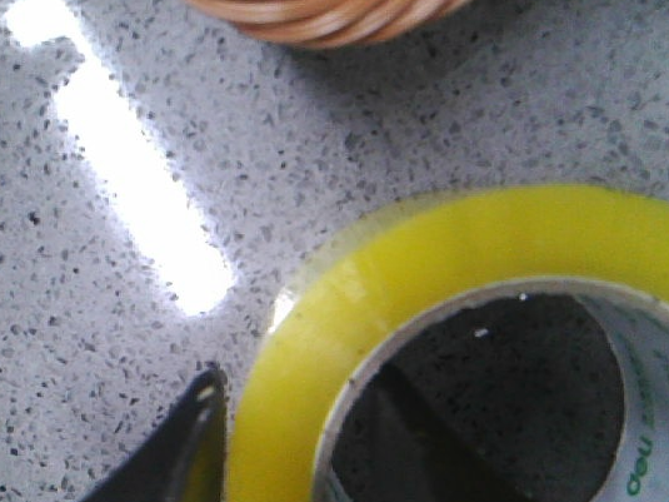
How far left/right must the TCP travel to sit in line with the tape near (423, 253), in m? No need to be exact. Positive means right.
0.02
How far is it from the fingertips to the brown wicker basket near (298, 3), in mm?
73
